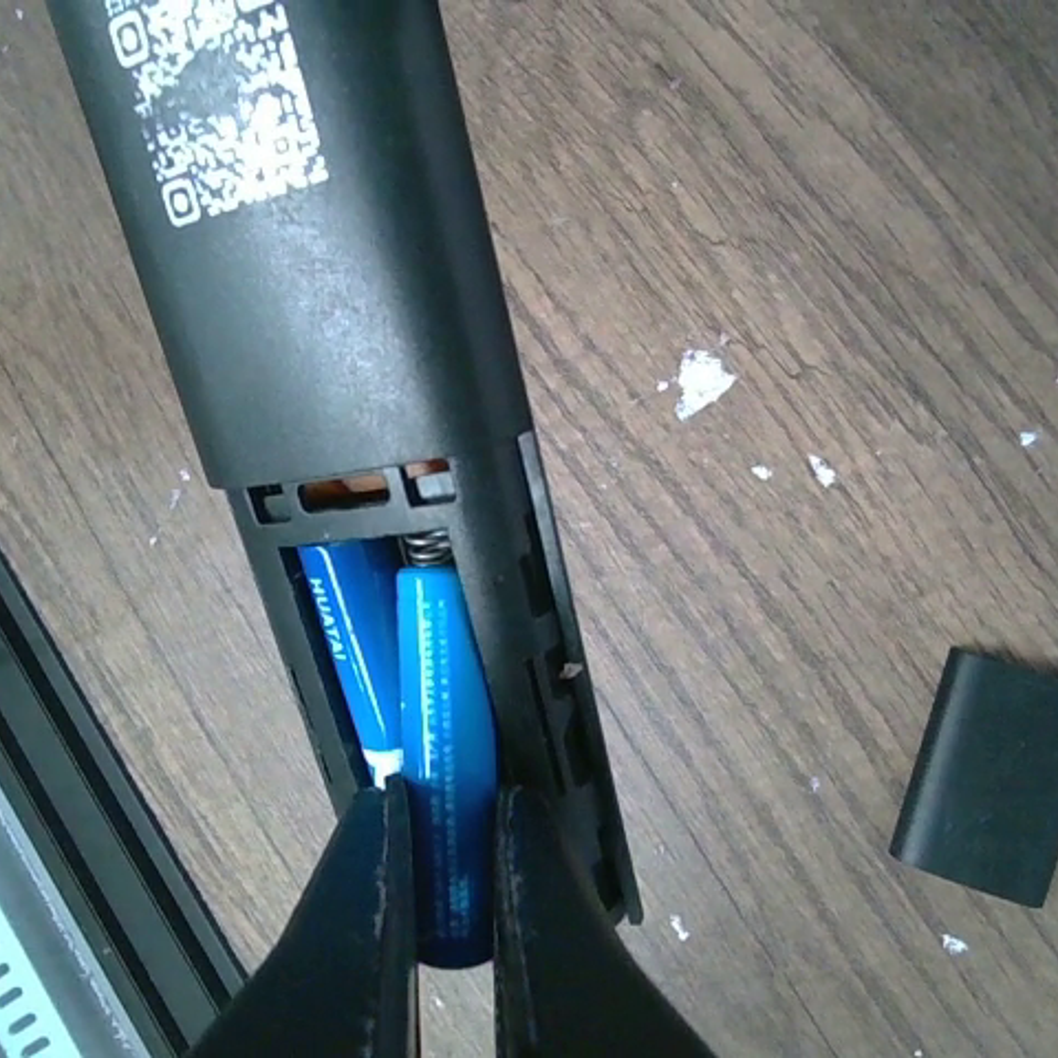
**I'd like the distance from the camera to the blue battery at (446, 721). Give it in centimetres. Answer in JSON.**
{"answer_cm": 9.1}

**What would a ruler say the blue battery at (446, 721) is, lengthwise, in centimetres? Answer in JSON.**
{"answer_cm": 4.2}

